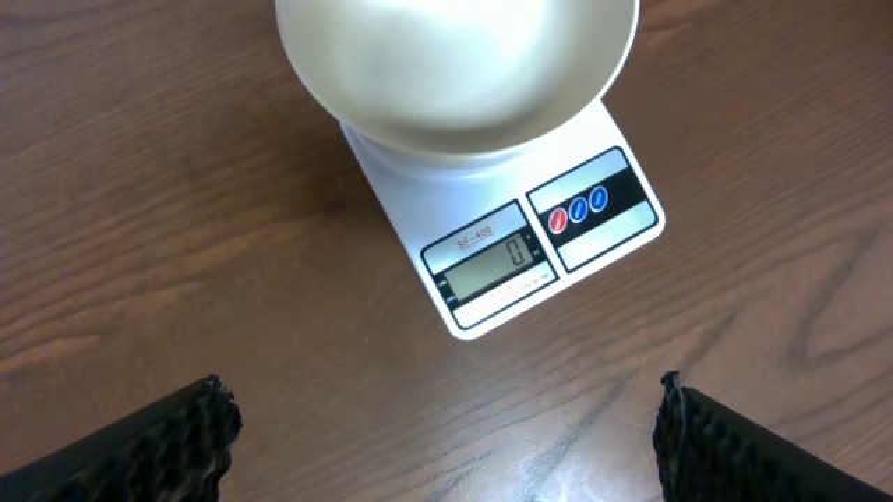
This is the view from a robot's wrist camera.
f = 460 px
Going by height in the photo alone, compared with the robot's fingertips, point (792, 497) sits lower.
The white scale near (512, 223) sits 19 centimeters from the gripper's fingertips.
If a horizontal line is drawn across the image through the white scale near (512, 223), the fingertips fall below it.
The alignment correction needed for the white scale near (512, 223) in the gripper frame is 4 centimeters to the right and 3 centimeters down.
